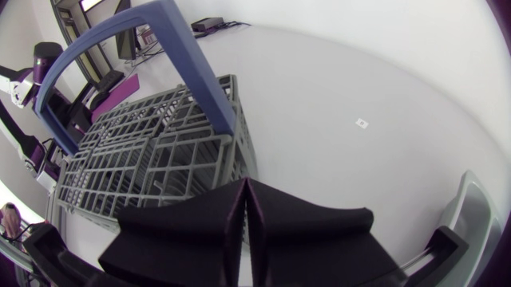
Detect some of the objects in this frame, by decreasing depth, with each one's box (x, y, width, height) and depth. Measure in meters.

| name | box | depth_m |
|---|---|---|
| small black box | [191, 18, 33, 14] | 0.811 |
| black keyboard | [98, 69, 27, 23] | 0.750 |
| black computer monitor | [115, 0, 25, 60] | 0.682 |
| purple mat | [92, 74, 48, 49] | 0.601 |

